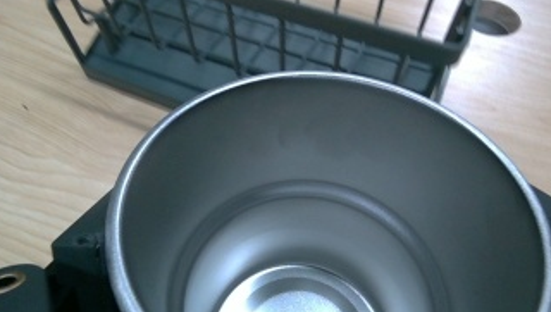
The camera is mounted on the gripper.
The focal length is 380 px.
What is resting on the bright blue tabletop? The tabletop is not bright blue but light brown with a wood grain, and a dark wire rack is resting on it.
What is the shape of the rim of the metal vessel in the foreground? The rim of the metal vessel is round.
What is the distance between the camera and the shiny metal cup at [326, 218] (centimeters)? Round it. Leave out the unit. 11
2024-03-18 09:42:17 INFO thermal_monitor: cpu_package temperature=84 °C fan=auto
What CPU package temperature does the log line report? 84 °C
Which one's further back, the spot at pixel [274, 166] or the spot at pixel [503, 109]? spot at pixel [503, 109]
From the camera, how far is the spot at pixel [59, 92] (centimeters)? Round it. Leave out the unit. 27
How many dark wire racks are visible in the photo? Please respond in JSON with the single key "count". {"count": 1}
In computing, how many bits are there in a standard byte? Eight bits
